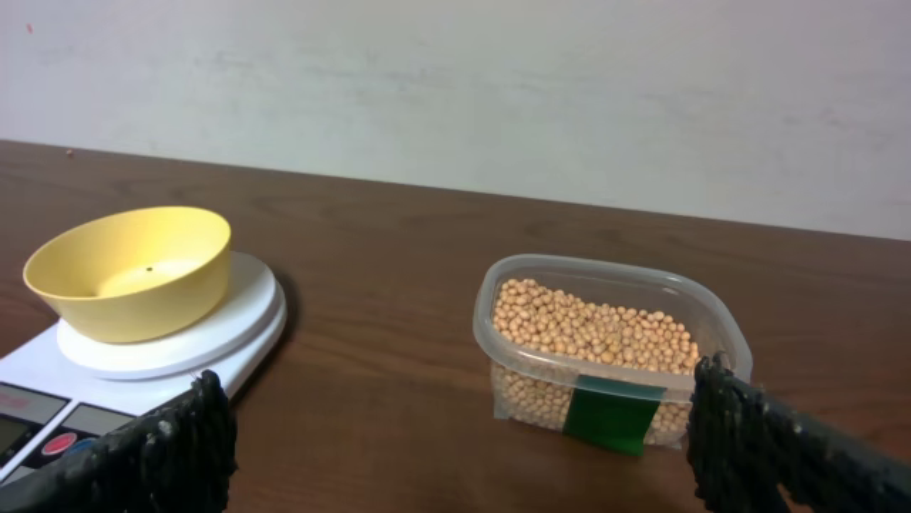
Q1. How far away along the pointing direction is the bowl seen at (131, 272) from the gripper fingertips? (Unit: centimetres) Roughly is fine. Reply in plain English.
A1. 23 cm.

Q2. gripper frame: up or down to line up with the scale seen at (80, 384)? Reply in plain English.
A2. It's down.

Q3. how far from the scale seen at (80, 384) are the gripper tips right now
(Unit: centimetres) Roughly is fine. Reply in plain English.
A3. About 30 cm straight-line.

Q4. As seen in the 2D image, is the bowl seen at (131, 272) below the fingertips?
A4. No.

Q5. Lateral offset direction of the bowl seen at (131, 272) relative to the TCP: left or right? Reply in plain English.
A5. Easy: left.

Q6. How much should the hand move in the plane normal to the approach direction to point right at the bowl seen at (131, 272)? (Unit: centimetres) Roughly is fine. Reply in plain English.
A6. You'd move 24 cm left and 8 cm down.

